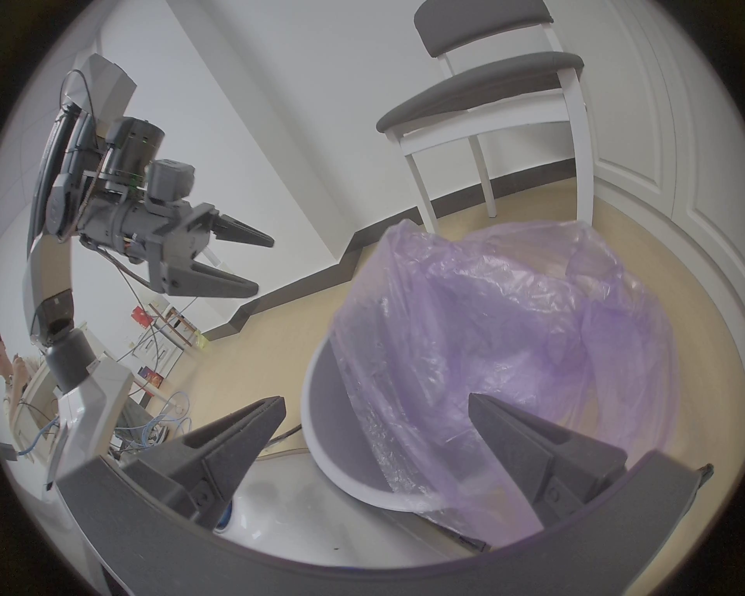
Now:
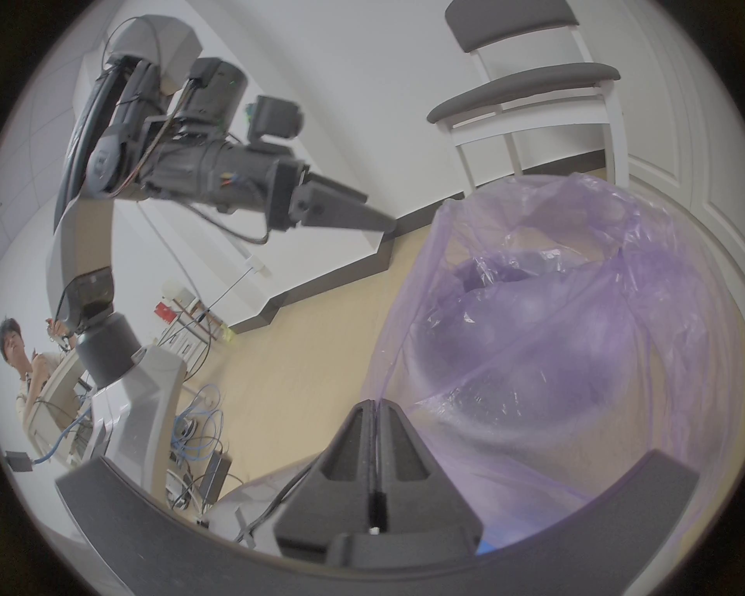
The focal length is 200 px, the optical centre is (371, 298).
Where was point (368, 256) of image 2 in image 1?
[331, 266]
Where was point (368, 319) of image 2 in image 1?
[328, 330]
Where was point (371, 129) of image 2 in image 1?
[338, 137]
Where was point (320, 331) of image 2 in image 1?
[283, 342]
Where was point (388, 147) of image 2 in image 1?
[355, 155]
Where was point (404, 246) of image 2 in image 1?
[370, 256]
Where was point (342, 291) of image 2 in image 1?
[308, 301]
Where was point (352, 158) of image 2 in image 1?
[319, 166]
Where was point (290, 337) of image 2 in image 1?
[256, 346]
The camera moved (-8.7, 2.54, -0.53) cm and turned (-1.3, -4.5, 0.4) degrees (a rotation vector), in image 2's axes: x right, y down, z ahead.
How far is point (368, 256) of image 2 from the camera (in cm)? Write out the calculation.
In image 1: (331, 266)
Lens distortion: small
Without the rotation = (331, 266) rotated by (1.3, 4.5, -0.4) degrees = (347, 262)
Shift in x = 347 - 368 = -21 px
Pixels from centre = 347 - 371 = -24 px
Depth = (focal length · move right - pixels from centre · move ahead) / shift = (200 · (-8.7) - (-24) · (-0.53)) / (-21) = (-1740 - 12.72) / (-21) = -1752.72 / (-21) = 83.5 cm
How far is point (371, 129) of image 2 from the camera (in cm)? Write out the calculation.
In image 1: (338, 137)
Lens distortion: too large to triangulate
Estimated depth ≈ 68.8 cm
